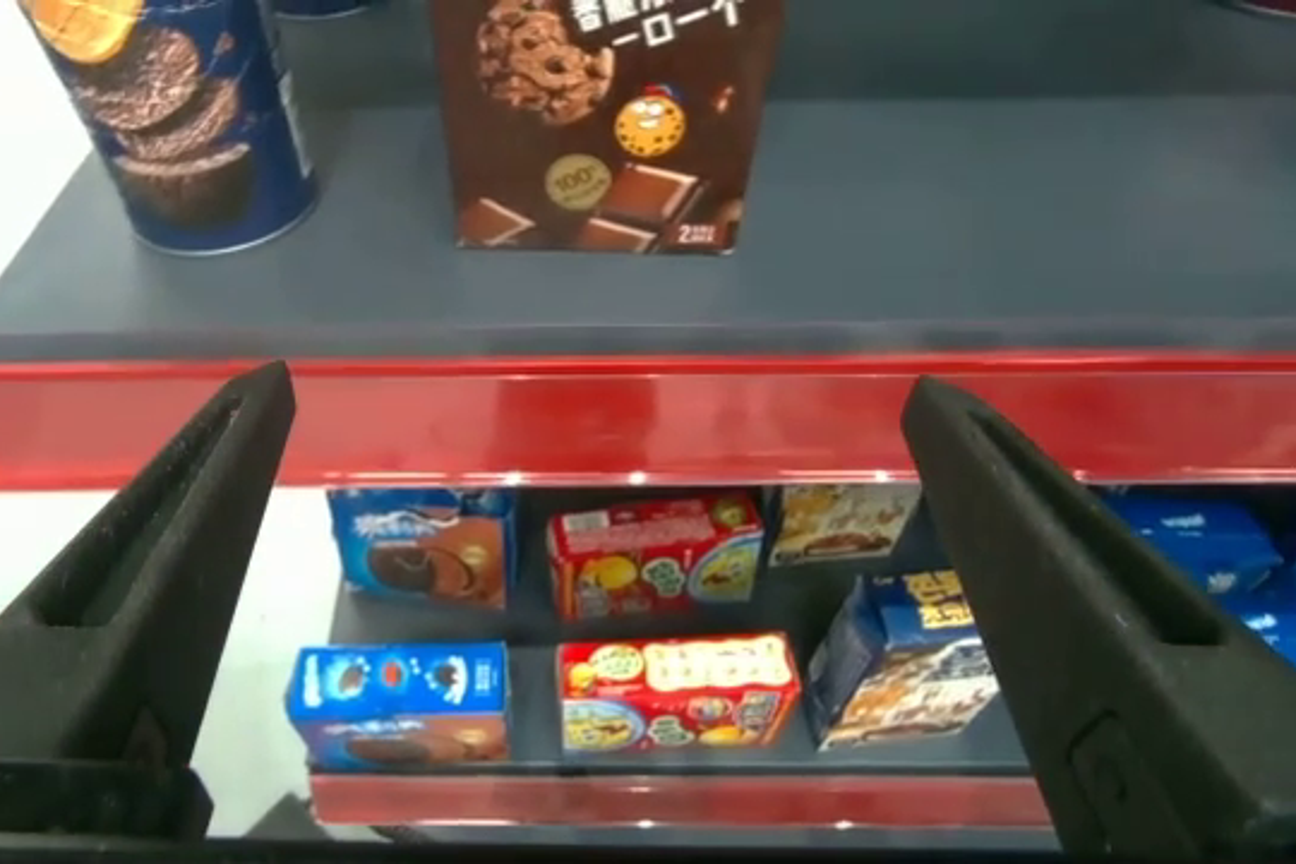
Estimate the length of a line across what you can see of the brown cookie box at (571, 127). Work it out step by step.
Real size ≈ 8.3 cm
Edges: (445, 127), (759, 127)
Apparent size = 759 − 445 = 314 px
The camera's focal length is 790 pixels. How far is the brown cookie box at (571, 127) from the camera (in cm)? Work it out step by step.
Depth = focal length × real size / apparent size = 790 × 8.3 / 314 = 20.9 cm
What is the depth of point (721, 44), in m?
0.189
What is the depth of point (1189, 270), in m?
0.233
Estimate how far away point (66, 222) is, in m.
0.261
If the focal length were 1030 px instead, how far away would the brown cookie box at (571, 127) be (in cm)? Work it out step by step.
Depth = focal length × real size / apparent size = 1030 × 8.3 / 314 = 27.2 cm
